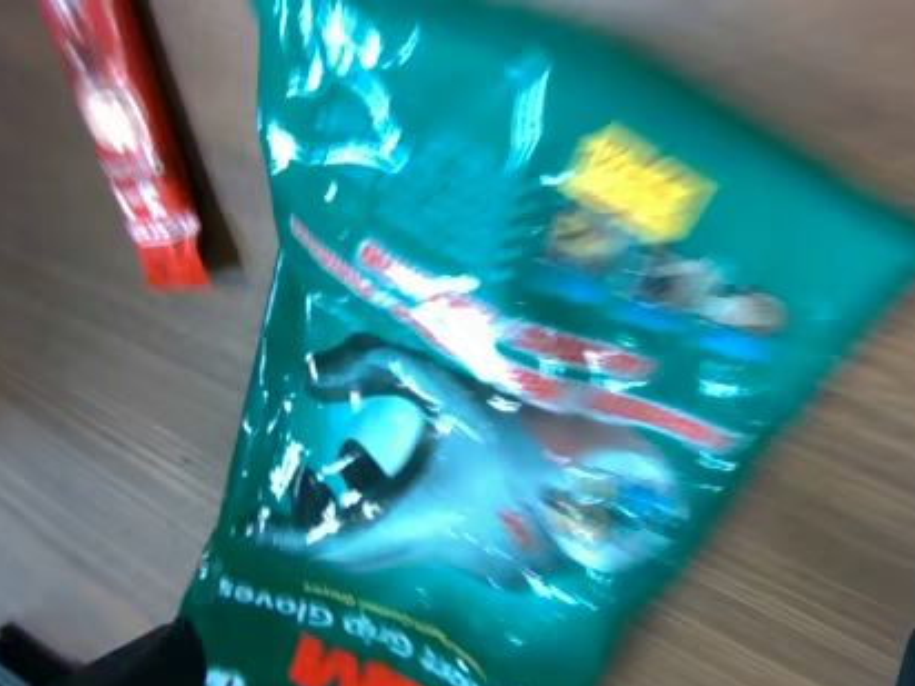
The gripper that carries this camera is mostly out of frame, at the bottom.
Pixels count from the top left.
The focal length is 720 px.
what sideways move puts the gripper in line with the packet seen at (589, 278)? -> 0.7 centimetres to the right, more or less.
Tool tip moves 3 centimetres along its heading. Still short of the packet seen at (589, 278) afterwards? Yes or no? -> Yes
you need to point at the packet seen at (589, 278) - up or down in your camera picture? -> Shift up, then it points at the packet seen at (589, 278).
